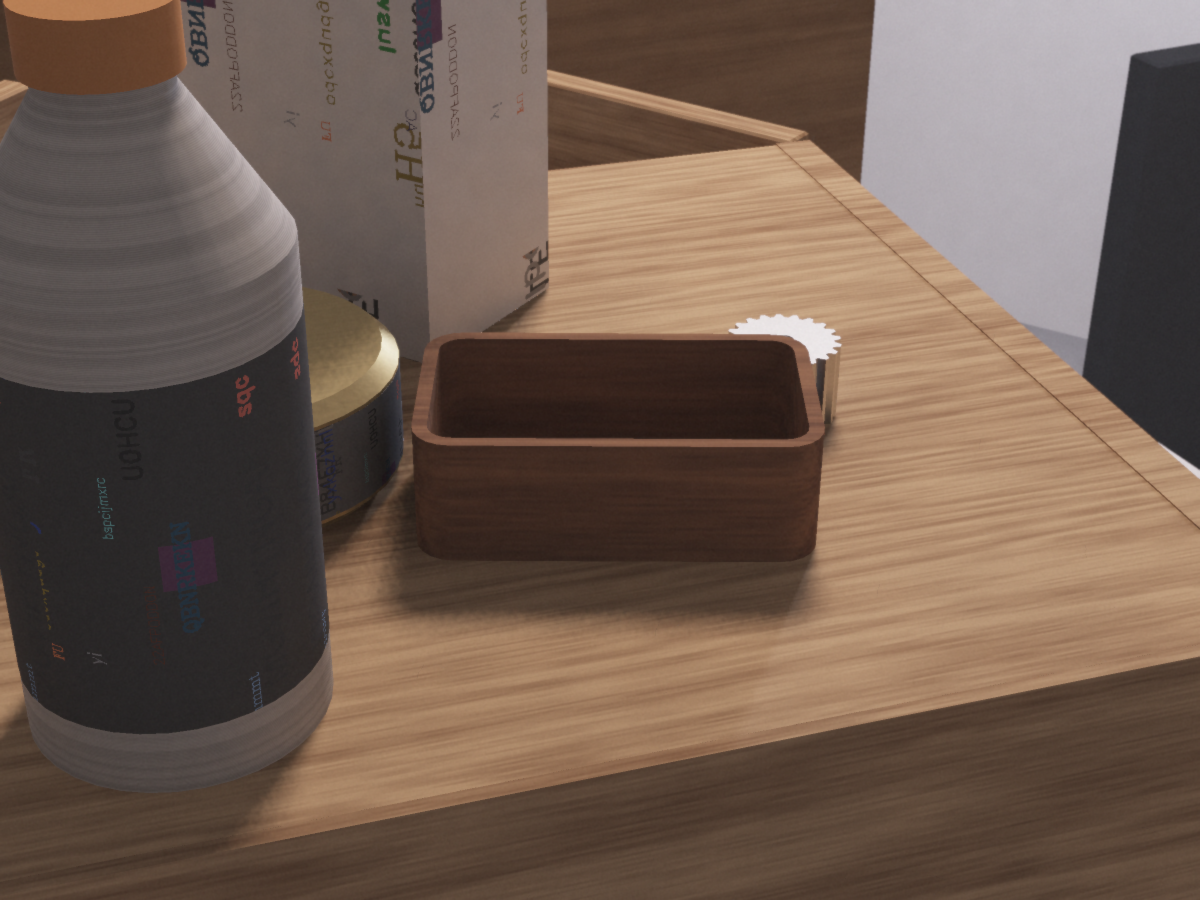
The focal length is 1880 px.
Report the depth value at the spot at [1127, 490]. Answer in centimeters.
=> 48.2 cm
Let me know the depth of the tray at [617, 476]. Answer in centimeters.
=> 44.0 cm
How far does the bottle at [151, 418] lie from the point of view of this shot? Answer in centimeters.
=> 33.6 cm
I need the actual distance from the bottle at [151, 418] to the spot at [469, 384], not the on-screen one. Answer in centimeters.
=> 16.1 cm
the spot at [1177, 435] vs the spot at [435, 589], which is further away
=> The spot at [1177, 435]
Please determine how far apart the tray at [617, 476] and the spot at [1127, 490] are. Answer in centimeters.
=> 13.8 cm
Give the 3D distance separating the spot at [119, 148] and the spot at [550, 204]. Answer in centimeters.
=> 32.6 cm
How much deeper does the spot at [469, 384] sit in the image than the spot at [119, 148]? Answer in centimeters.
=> 16.4 cm
